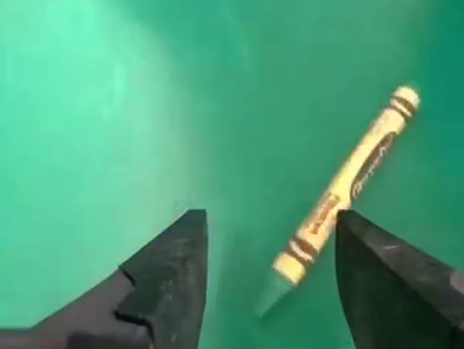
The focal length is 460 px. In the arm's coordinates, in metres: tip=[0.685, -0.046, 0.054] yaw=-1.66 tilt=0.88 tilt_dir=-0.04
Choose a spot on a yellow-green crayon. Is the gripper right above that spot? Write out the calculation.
Yellow-green crayon: at (344, 196)
Spot straight below the gripper: (279, 276)
Error right in the image ≈ 0.023 m
Error up in the image ≈ 0.026 m
Image right, in the arm's axes = (cos(yaw), sin(yaw)) = (cos(-1.66), sin(-1.66)) = (-0.089, -0.996)
Image up, in the arm's axes = (-sin(yaw), cos(yaw)) = (0.996, -0.089)
Move = error right × image right + error up × image up = 0.023 × (-0.089, -0.996) + 0.026 × (0.996, -0.089) = (0.024, -0.025) m
New position = tip + move = (0.685, -0.046) + (0.024, -0.025) = (0.709, -0.071) m
Distance to move = √(0.024² + (-0.025)²) = 0.035 m
Lined up (within 0.02 m)? 0.035 ≥ 0.02, so no
